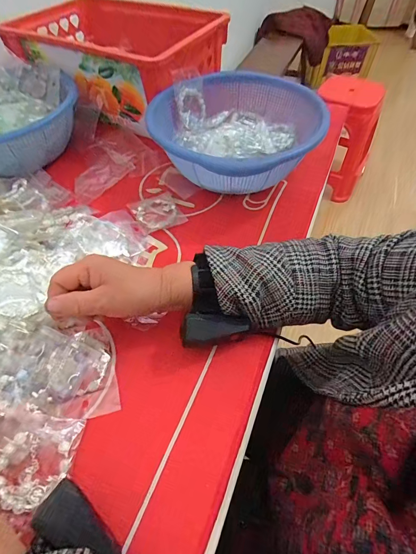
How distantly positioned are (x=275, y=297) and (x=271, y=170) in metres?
0.166

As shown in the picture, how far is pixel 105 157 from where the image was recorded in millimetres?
539

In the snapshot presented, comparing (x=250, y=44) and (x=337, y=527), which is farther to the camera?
(x=250, y=44)

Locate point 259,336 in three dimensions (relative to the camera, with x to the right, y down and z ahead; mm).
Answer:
(57, 65, 333)

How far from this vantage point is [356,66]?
188.5 centimetres

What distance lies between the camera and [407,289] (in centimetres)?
26.0

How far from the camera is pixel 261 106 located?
0.515 m

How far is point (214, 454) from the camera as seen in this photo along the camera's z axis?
0.301 m

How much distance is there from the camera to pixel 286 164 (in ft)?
1.260

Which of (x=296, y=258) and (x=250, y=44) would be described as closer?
(x=296, y=258)

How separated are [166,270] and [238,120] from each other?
0.336 meters

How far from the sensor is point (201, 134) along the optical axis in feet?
1.547

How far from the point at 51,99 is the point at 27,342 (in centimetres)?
44.3

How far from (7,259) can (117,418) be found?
8.50 inches

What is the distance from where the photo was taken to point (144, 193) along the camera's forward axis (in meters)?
0.490

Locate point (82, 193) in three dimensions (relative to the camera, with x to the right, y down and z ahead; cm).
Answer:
(-20.1, -13.3, 48.7)

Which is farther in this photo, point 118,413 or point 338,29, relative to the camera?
point 338,29

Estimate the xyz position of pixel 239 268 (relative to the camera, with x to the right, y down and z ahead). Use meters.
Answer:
(0.032, -0.008, 0.309)

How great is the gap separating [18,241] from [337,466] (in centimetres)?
41.4

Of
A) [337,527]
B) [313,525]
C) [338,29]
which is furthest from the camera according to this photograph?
[338,29]

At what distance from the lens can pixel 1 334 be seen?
1.007 feet

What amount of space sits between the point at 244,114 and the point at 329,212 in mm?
1347

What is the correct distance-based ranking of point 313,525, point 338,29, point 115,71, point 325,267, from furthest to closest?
point 338,29 → point 115,71 → point 325,267 → point 313,525
